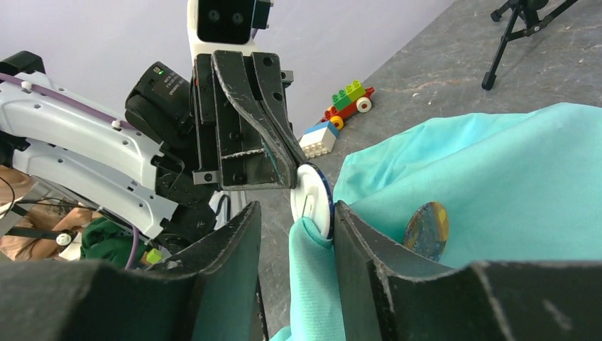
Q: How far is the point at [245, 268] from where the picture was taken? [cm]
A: Approx. 9.9cm
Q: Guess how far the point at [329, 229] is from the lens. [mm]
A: Approx. 137mm
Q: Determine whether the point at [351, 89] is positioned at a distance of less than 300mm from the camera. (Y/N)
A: N
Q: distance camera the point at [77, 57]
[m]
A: Approx. 0.599m
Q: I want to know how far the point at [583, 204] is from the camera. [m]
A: Approx. 0.224m
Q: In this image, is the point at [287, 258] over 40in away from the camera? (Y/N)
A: N
